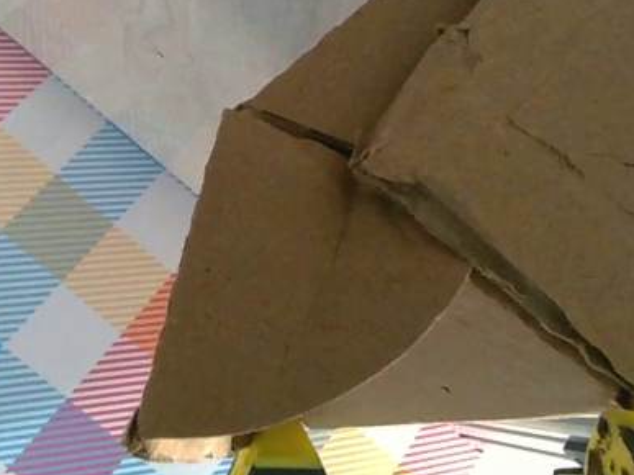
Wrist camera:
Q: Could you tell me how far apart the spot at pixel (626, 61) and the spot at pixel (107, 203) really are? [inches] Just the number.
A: 27
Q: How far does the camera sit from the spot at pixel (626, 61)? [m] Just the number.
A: 0.11
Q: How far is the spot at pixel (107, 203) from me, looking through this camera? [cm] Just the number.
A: 72
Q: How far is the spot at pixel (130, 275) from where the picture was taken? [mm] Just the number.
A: 716
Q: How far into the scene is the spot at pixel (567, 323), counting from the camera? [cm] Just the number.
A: 10
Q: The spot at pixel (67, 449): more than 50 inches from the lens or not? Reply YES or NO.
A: NO
